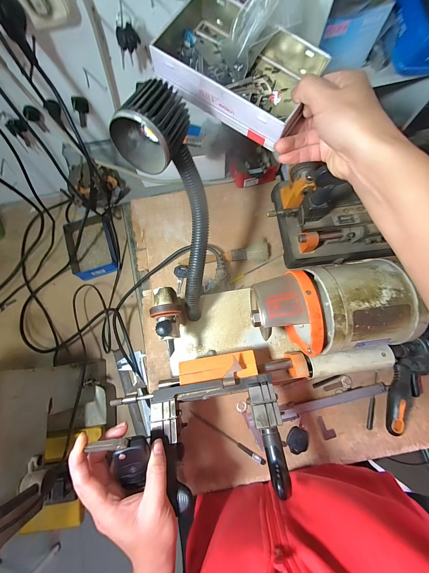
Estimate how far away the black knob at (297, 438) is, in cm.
36.4
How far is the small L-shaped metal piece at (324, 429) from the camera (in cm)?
36.9
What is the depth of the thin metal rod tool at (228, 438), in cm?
36.8
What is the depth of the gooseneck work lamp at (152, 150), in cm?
25.7
